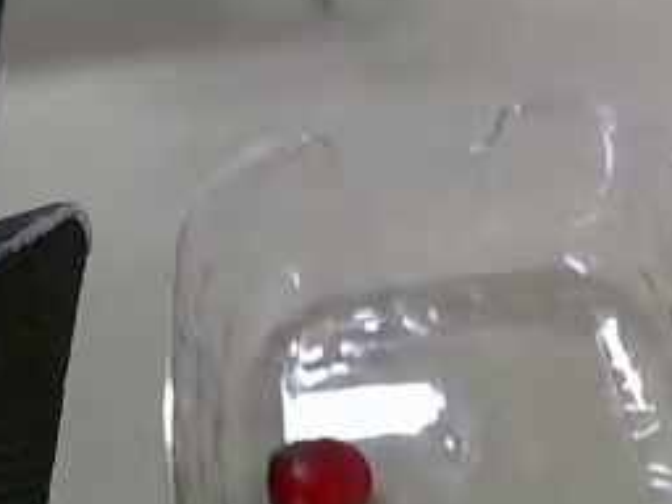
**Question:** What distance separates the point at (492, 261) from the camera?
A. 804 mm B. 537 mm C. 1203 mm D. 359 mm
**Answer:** D

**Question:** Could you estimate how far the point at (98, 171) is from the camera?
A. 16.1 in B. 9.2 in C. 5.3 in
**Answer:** A

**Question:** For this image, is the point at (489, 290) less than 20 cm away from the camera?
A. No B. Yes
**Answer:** A

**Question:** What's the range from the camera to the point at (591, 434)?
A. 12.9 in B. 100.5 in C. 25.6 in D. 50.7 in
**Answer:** A

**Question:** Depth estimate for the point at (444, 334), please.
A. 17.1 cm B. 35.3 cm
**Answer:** B

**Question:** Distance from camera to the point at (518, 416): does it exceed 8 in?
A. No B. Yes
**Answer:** B

